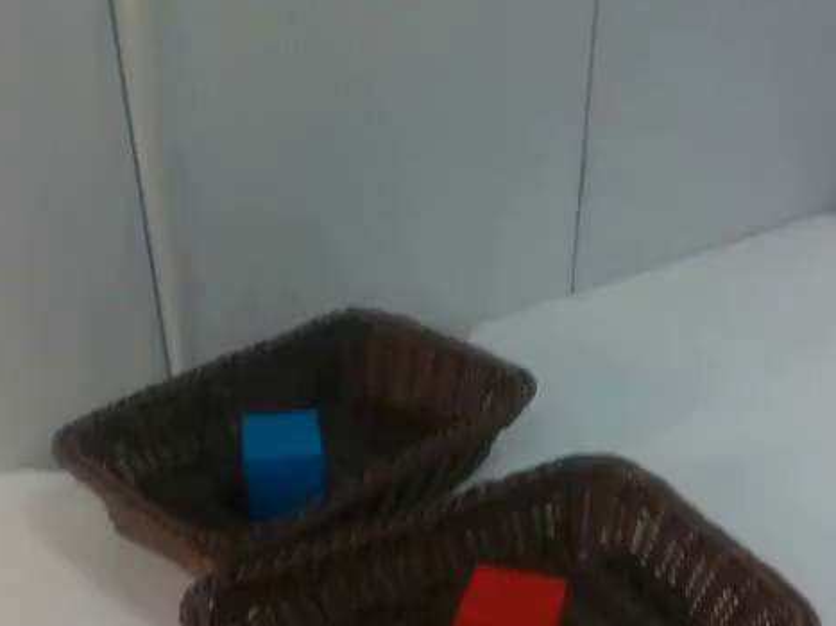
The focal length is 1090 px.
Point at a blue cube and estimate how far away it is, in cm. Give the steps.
Pixel: (281, 444)
Endpoints: (244, 467), (324, 461)
Span in pixels = √((324 - 244)² + (467 - 461)²) = 80 px
Real span ≈ 5.0 cm
Distance from the camera = focal length × real span / span in pixels = 1090 × 5.0 / 80 = 68.1 cm
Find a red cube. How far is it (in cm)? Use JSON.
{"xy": [509, 621], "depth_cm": 55.6}
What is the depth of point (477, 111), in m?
0.87
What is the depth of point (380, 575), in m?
0.63
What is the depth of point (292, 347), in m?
0.81
